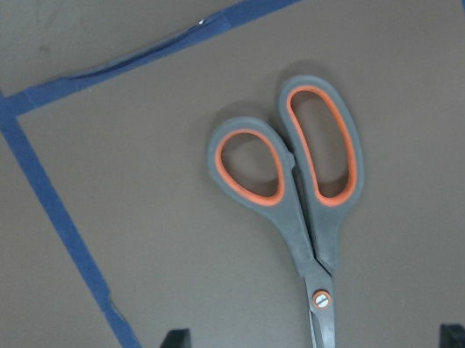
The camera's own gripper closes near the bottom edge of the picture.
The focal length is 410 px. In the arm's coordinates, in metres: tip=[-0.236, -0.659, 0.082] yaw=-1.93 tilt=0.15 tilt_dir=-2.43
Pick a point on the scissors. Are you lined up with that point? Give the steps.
Scissors: pixel (314, 247)
Spot straight below the gripper: (287, 268)
Offset right in the image ~ 0.014 m
Offset up in the image ~ 0.014 m
Image right, in the arm's axes = (cos(yaw), sin(yaw)) = (cos(-1.93), sin(-1.93)) = (-0.352, -0.936)
Image up, in the arm's axes = (-sin(yaw), cos(yaw)) = (0.936, -0.352)
Move = offset right * image right + offset up * image up = 0.014 * (-0.352, -0.936) + 0.014 * (0.936, -0.352) = (0.008, -0.018) m
New position = tip + move = (-0.236, -0.659) + (0.008, -0.018) = (-0.228, -0.677) m
Length of the move = sqrt(0.008**2 + (-0.018)**2) = 0.01970 m
Lined up (within 0.02 m)? 0.01970 < 0.02, so yes
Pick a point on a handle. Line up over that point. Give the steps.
Handle: pixel (328, 210)
Spot straight below the gripper: (287, 268)
Offset right in the image ~ 0.022 m
Offset up in the image ~ 0.035 m
Image right, in the arm's axes = (cos(yaw), sin(yaw)) = (cos(-1.93), sin(-1.93)) = (-0.352, -0.936)
Image up, in the arm's axes = (-sin(yaw), cos(yaw)) = (0.936, -0.352)
Move = offset right * image right + offset up * image up = 0.022 * (-0.352, -0.936) + 0.035 * (0.936, -0.352) = (0.025, -0.033) m
New position = tip + move = (-0.236, -0.659) + (0.025, -0.033) = (-0.211, -0.692) m
Length of the move = sqrt(0.025**2 + (-0.033)**2) = 0.041 m
Lined up before moving (within 0.02 m)? 0.041 >= 0.02, so no
